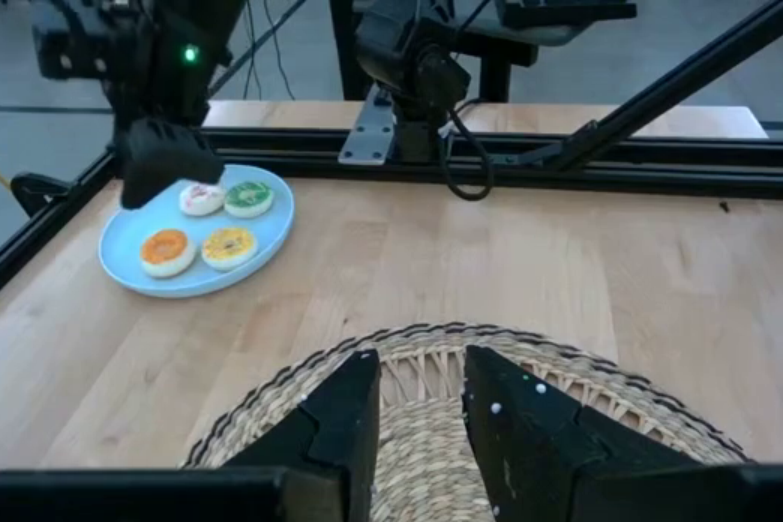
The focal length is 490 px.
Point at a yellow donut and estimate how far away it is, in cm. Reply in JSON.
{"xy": [228, 248], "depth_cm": 43.0}
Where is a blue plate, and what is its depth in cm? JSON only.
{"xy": [132, 225], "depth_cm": 48.2}
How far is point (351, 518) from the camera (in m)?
0.07
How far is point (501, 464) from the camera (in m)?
0.08
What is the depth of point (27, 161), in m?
2.31
